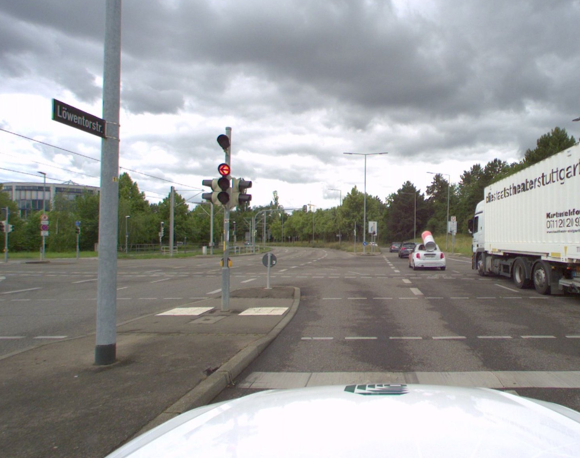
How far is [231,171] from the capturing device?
8.48m

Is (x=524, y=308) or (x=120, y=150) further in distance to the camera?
(x=524, y=308)

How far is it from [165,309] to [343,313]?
4.13 meters

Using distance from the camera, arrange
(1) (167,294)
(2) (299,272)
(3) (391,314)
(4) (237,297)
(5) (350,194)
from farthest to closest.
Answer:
(5) (350,194)
(2) (299,272)
(1) (167,294)
(4) (237,297)
(3) (391,314)

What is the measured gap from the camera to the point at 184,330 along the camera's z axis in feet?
22.5

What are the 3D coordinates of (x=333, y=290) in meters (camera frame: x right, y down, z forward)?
(1.39, 1.85, 11.59)

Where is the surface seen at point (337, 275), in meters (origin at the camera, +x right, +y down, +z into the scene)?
(2.26, 2.07, 17.26)

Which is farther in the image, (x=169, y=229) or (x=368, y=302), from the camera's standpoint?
(x=169, y=229)

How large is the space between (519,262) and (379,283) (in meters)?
4.73

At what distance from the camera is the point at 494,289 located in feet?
34.5

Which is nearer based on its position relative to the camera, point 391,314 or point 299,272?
point 391,314

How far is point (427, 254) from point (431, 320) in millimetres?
12703

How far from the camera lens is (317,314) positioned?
7.95 metres

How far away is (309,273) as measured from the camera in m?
18.4

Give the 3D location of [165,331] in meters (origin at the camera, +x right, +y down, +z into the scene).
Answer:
(-1.99, 1.71, 6.99)

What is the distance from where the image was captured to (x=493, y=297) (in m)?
9.14

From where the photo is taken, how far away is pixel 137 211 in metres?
57.6

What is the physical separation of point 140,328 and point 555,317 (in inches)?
299

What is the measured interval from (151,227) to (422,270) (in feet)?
193

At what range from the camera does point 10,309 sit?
34.4 feet

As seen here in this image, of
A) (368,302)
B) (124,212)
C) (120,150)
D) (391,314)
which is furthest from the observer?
(124,212)

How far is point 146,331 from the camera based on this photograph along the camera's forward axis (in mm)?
7050

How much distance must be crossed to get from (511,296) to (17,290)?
15689 mm
